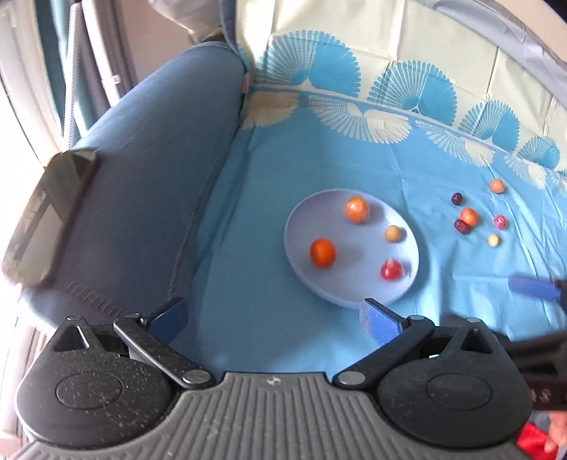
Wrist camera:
**Which one is more in the foreground, the wrapped orange located at (357, 210) or the plain orange located at (323, 252)?**
The plain orange.

**The surface at (169, 309) to the small tan fruit located at (393, 234), how far in cm? No need to be exact.**
Around 32 cm.

**Can you tell if the blue cloth located at (266, 177) is more than 20 cm away from the camera?**
Yes.

**Where along the depth axis is the surface at (169, 309), counting from the camera in cm? No need to be exact.**
Around 11 cm.

**Find the depth of the small tan fruit located at (393, 234). In cm, please. No need to be exact.**
Around 35 cm.

**Of the two, the surface at (286, 315) and the plate located at (301, 226), which one is farther back?**
The plate located at (301, 226).

